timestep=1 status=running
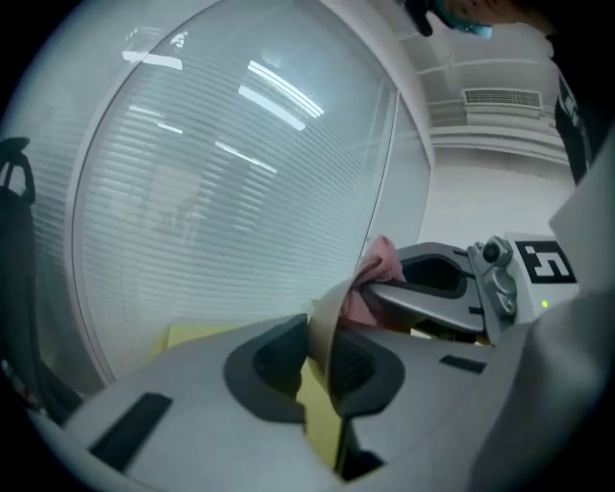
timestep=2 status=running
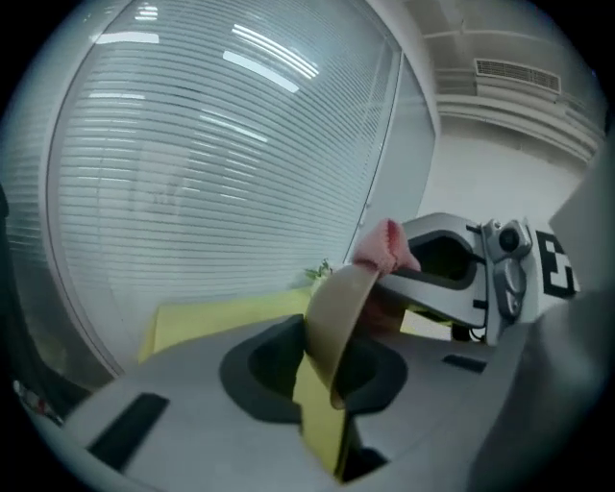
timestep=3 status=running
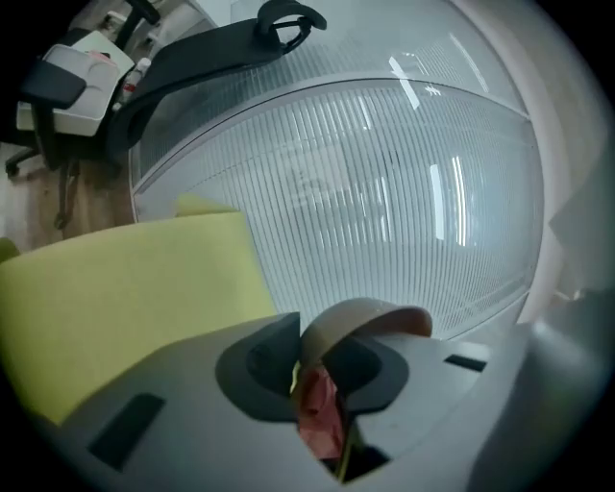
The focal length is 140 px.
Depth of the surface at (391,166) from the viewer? 35.5 centimetres
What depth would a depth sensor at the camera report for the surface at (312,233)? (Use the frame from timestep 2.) 54.4 centimetres
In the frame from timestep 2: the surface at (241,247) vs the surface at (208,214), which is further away the surface at (241,247)
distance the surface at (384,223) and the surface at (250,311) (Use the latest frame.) 46.3 centimetres
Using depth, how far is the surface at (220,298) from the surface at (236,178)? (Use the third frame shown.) 37.1 centimetres
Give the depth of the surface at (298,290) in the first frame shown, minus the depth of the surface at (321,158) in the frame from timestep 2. 11.9 centimetres
